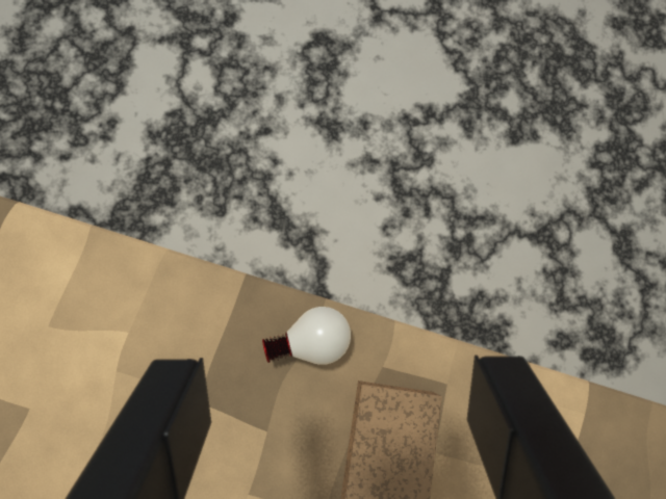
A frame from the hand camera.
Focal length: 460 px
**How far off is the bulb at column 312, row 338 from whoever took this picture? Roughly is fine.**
about 295 millimeters

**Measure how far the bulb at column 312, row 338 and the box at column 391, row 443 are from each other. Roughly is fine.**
about 88 millimeters

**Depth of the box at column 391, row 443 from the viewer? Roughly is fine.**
about 304 millimeters

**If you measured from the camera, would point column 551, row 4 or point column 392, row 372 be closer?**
point column 392, row 372

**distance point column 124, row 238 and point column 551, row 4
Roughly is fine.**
about 1248 millimeters

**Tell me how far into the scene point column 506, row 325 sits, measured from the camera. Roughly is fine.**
about 1027 millimeters

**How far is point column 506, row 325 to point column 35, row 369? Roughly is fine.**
about 928 millimeters

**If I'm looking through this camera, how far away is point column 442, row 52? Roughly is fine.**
about 1116 millimeters

